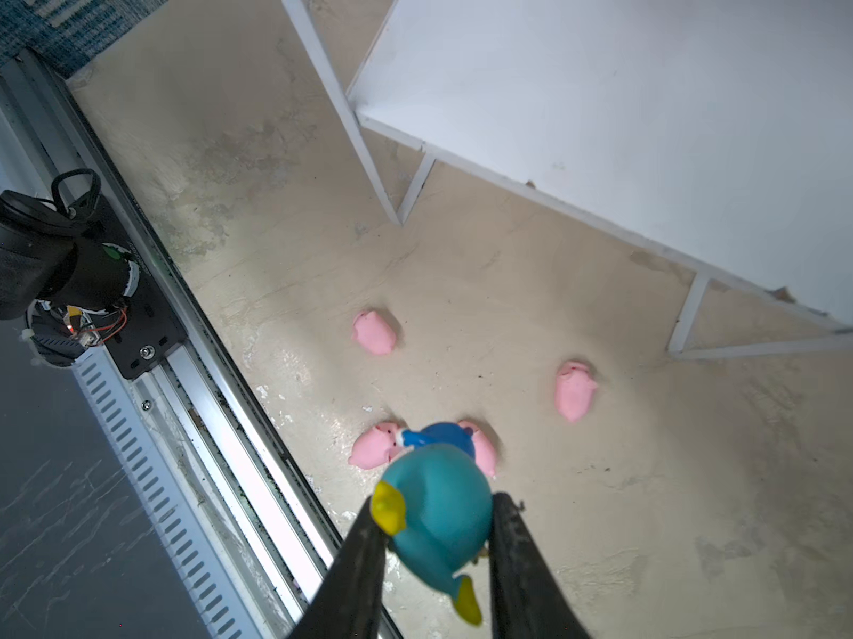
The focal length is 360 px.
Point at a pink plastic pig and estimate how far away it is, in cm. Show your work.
Location: (576, 387)
Edges: (564, 417), (582, 364)
Size in the image = sqrt((582 - 564)^2 + (417 - 364)^2) = 56 px
Real size ≈ 4.6 cm
Depth = focal length * real size / size in the image = 360 * 4.6 / 56 = 29.6 cm
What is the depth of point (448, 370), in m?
0.34
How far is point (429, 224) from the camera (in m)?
0.37
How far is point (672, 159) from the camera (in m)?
0.19
